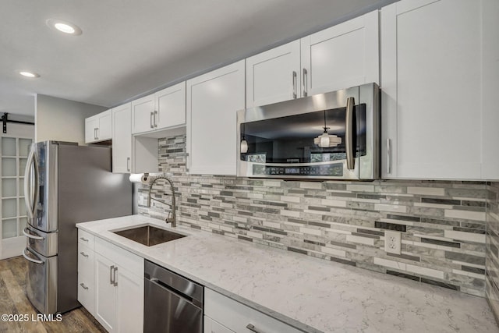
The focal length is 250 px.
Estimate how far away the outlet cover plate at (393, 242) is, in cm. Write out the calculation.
Opposite edges: (392, 230), (392, 253)
True span: about 11.8 cm
Span in the image = 253 - 230 = 23 px
Depth = focal length * true span / span in the image = 250 * 11.8 / 23 = 128.3 cm
